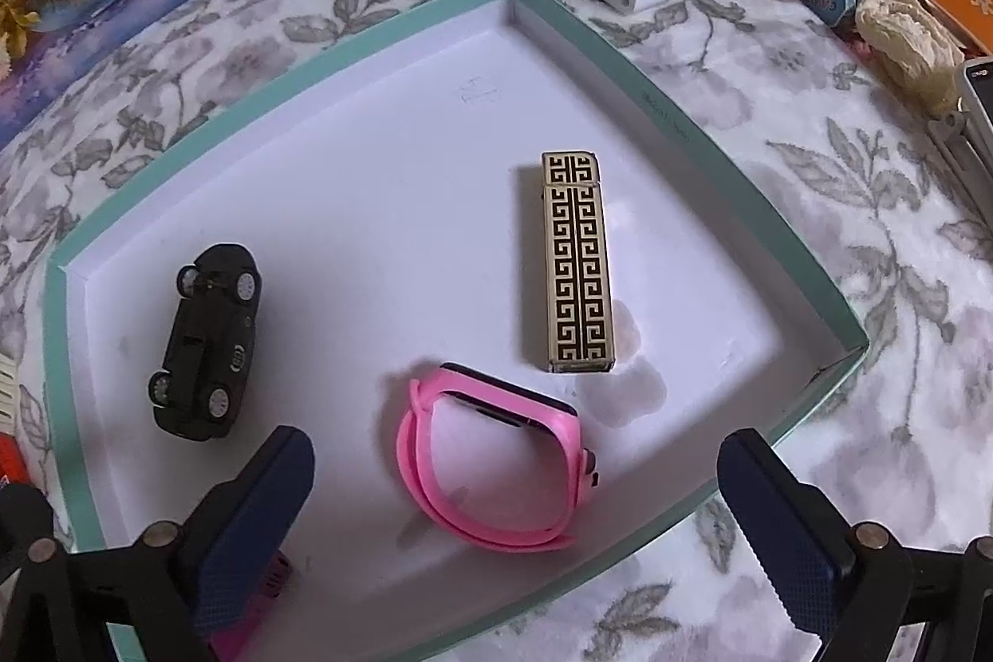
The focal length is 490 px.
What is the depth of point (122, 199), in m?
0.186
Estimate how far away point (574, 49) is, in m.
0.206
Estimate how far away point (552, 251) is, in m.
0.163
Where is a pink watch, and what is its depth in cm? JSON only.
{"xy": [495, 467], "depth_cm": 15.2}
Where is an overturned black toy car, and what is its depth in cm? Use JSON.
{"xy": [208, 340], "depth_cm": 14.9}
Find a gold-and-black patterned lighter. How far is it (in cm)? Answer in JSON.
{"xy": [577, 260], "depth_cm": 16.0}
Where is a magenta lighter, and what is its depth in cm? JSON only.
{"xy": [238, 642], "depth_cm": 12.6}
